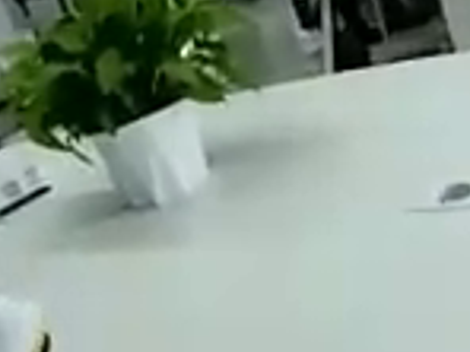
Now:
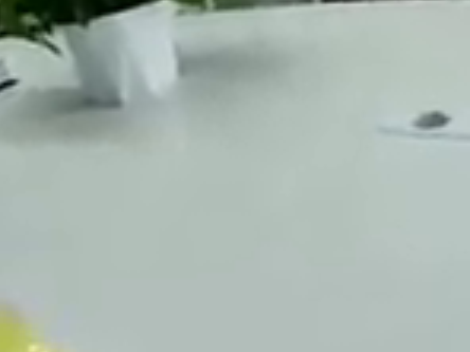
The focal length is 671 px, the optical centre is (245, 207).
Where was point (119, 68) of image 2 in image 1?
[150, 171]
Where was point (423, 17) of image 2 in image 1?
[436, 78]
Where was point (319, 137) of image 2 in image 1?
[352, 222]
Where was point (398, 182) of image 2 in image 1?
[432, 260]
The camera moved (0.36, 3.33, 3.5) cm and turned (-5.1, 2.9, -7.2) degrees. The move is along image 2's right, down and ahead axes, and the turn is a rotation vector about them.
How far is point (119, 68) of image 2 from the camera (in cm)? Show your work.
In image 1: (150, 171)
Lens distortion: too large to triangulate
Depth by eye ≈ 87.2 cm
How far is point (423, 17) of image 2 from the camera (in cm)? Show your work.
In image 1: (436, 78)
Lens distortion: too large to triangulate
Depth by eye ≈ 101.6 cm
